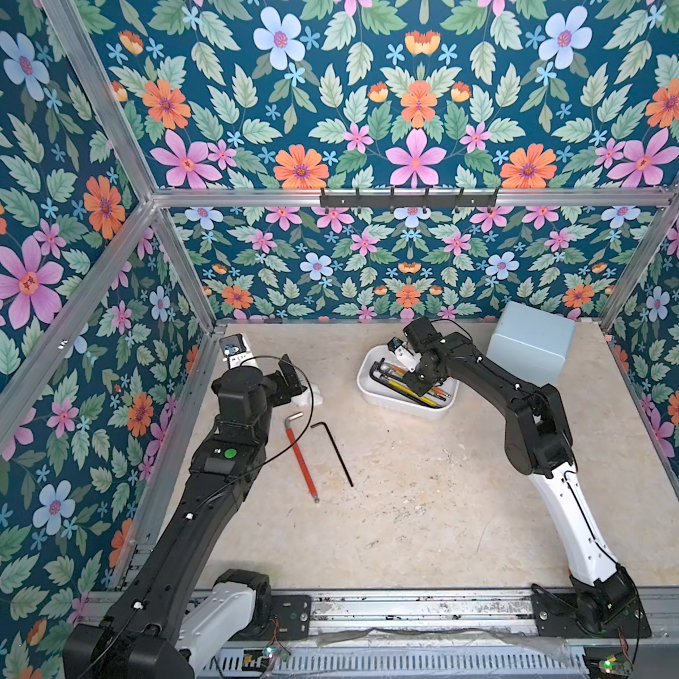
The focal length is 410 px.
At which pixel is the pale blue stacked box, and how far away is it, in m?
(536, 344), 0.957 m
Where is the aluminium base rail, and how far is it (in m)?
(546, 622), 0.745 m
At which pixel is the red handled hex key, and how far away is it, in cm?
(289, 432), 100.0 cm
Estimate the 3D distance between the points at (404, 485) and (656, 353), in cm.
72.0
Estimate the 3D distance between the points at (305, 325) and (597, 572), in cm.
94.4
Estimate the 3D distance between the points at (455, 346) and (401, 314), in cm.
47.5
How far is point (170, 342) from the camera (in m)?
1.085
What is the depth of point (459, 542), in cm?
84.1
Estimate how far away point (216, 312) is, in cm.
124.2
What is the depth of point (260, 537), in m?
0.850
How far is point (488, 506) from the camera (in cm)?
89.2
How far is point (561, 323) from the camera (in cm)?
100.6
